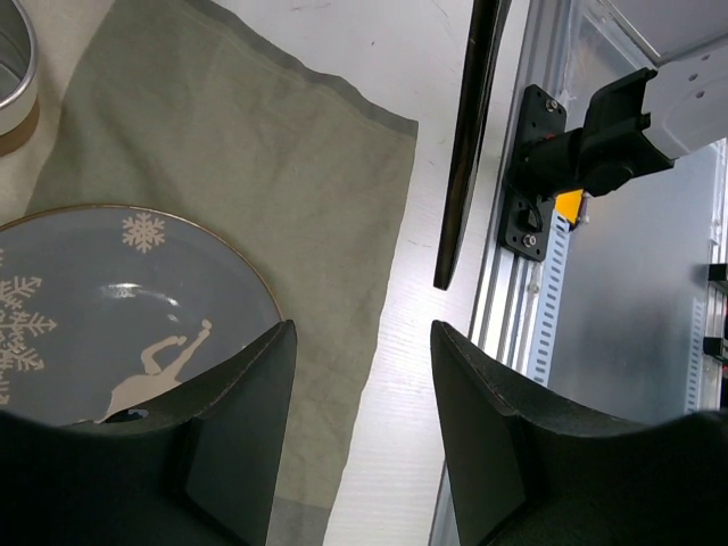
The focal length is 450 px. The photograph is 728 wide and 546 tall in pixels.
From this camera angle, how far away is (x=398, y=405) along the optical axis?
0.396m

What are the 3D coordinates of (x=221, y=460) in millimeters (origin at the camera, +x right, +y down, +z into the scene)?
(-25, 30, 75)

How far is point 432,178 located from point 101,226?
0.287 m

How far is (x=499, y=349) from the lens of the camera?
466mm

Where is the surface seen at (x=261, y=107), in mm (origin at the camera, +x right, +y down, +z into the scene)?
(-80, -130, 336)

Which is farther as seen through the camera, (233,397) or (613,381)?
(613,381)

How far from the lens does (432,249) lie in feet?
1.403

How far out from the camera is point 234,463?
0.082 m

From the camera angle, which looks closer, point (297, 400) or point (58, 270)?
point (58, 270)

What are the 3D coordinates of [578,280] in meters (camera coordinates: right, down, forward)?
(0.259, 0.000, 0.543)

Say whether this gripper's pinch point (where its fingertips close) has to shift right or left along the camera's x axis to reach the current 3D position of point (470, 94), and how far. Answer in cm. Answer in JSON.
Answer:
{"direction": "right", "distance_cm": 2.9}

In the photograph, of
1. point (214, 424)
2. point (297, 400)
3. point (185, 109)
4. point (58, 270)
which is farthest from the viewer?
point (297, 400)

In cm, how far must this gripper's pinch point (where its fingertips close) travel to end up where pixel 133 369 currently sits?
19.9

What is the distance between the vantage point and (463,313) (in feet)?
1.457

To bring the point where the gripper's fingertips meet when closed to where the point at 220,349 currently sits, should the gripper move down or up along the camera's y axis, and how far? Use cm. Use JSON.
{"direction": "down", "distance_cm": 3.1}

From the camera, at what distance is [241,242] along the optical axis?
0.319 m

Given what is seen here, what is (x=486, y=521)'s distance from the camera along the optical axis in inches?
3.22

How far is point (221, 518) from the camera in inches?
2.97

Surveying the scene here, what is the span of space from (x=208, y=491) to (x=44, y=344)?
246mm

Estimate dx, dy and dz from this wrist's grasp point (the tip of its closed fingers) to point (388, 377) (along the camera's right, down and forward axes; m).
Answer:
(0.021, 0.068, 0.242)

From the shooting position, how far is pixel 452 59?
454mm

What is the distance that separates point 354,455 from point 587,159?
1.099 feet

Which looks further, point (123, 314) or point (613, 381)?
point (613, 381)

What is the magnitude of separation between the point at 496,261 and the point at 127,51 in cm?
36.9

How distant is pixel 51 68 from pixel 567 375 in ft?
1.811

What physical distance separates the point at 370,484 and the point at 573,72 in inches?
21.38

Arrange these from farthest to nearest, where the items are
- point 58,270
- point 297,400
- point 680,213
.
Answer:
1. point 680,213
2. point 297,400
3. point 58,270
